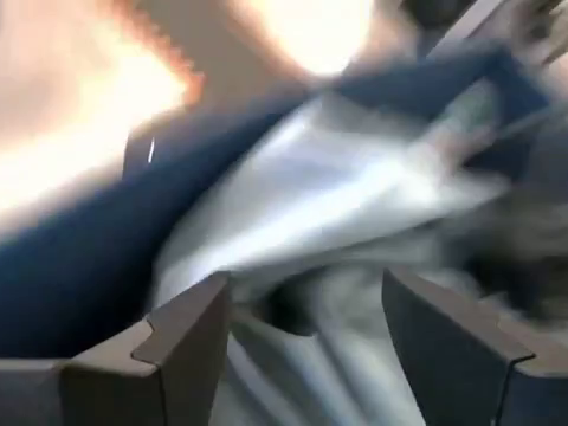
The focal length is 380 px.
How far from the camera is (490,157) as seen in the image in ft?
1.011

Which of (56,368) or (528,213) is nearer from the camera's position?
(56,368)

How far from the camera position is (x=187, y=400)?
67mm

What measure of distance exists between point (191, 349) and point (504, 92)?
12.14 inches

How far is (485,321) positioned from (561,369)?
1.9cm

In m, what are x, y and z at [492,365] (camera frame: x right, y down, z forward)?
(0.033, 0.024, 0.061)

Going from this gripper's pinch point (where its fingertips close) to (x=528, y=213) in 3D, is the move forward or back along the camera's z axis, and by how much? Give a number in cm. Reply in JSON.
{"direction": "forward", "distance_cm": 13.3}

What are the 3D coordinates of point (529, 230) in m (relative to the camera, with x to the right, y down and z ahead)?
(0.151, 0.011, 0.241)

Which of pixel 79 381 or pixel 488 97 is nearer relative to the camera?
pixel 79 381

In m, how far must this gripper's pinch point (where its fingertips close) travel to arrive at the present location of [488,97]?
0.263

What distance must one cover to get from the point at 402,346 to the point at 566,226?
20.9cm

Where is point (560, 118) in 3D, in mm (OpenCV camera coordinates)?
(195, -66, 277)

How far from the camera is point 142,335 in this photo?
0.064 meters

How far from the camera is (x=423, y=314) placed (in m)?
0.081

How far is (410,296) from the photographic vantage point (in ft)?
0.282

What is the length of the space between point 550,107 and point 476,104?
4.8 centimetres

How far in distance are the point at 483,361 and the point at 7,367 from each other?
65 millimetres

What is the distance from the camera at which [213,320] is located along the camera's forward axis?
0.083 meters

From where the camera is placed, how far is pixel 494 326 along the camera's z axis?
0.070 meters

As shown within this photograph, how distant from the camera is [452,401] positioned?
0.235 ft

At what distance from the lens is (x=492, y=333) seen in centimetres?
6.7

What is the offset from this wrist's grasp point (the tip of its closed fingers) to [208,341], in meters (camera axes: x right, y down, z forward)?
(-0.021, 0.007, -0.031)

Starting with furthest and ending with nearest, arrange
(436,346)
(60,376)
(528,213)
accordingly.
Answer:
(528,213) → (436,346) → (60,376)

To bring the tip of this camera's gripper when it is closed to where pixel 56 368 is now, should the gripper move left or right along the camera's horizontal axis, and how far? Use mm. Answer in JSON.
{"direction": "left", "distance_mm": 26}

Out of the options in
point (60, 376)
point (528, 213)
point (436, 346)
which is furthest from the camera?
point (528, 213)

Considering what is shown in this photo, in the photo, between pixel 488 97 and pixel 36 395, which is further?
pixel 488 97

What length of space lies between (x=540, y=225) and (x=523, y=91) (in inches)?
4.16
